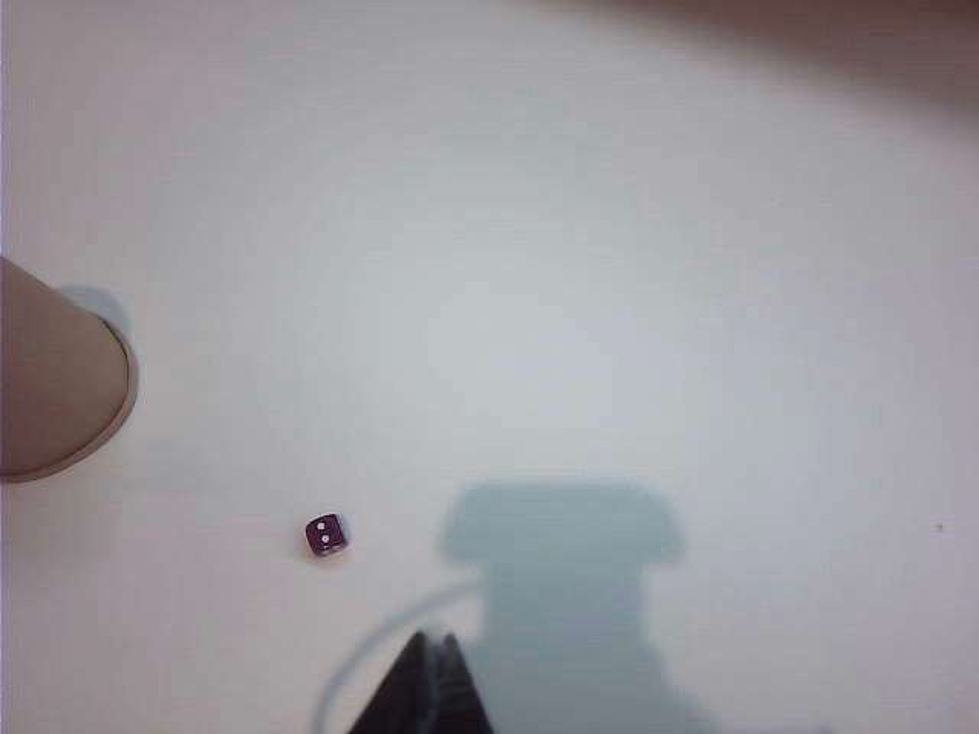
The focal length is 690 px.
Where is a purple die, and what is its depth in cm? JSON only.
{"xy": [325, 537], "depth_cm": 25.5}
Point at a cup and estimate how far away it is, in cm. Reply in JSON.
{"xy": [58, 390], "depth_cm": 24.5}
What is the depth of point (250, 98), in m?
0.348
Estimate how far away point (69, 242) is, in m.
0.313
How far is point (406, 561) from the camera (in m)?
0.263
